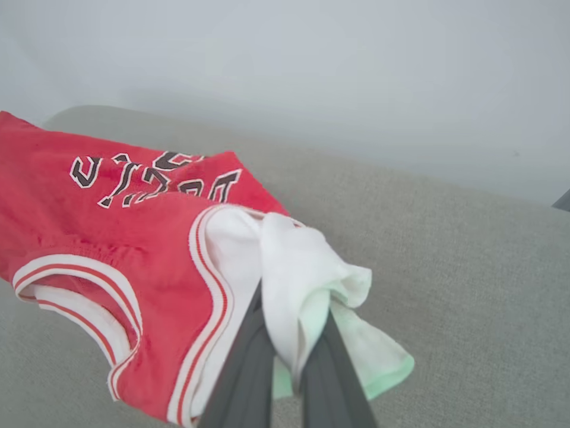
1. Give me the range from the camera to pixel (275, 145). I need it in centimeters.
approximately 47.5 cm
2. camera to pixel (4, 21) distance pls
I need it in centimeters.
approximately 66.6 cm
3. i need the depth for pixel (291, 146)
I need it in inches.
approximately 18.5 in
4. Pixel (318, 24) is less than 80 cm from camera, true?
yes
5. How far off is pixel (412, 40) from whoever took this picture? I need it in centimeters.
approximately 39.0 cm
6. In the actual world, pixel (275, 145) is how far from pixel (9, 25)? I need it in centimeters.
approximately 76.8 cm
